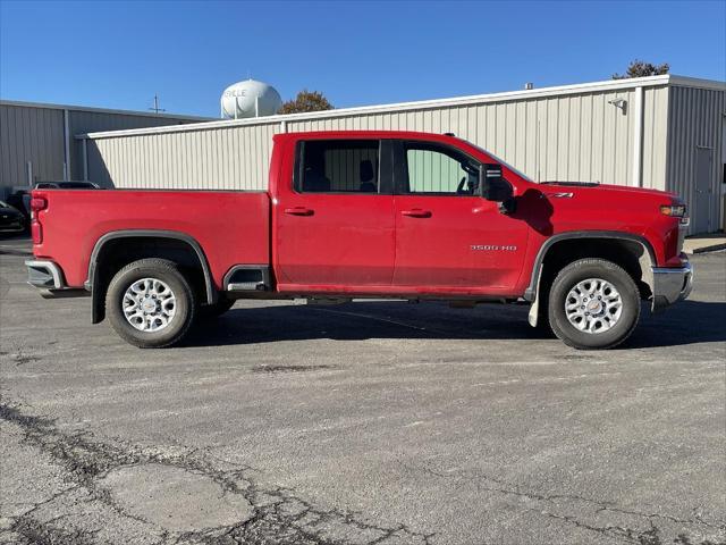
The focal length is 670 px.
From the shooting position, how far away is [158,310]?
21.8 ft

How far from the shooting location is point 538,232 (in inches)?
249

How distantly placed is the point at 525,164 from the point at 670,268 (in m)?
13.3

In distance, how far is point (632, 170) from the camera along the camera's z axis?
17500mm

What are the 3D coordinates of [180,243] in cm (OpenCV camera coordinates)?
(-182, -29, 666)

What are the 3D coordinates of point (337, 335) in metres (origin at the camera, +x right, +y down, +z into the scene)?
(-0.28, 0.70, 7.37)

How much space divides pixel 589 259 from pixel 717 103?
15178 millimetres

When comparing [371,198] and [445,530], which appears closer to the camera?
[445,530]

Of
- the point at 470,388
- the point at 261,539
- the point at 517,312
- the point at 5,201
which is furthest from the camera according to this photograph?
the point at 5,201

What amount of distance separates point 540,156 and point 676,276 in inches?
518

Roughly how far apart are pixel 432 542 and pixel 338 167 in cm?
426

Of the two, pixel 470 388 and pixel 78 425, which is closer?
pixel 78 425

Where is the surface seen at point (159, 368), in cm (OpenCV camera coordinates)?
(-182, 86, 596)

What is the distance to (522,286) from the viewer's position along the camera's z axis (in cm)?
644

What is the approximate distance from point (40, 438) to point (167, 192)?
2.91 m

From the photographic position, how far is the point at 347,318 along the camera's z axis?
27.4 feet

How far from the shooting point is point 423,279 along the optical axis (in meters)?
6.47

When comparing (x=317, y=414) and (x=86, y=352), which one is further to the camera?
(x=86, y=352)

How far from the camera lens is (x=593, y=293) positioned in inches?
255

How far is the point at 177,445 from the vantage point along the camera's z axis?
4113 millimetres

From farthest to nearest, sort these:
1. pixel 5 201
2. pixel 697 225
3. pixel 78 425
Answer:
1. pixel 5 201
2. pixel 697 225
3. pixel 78 425

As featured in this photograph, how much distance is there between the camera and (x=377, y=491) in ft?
11.4

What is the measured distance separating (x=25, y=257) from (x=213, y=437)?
15.2 m
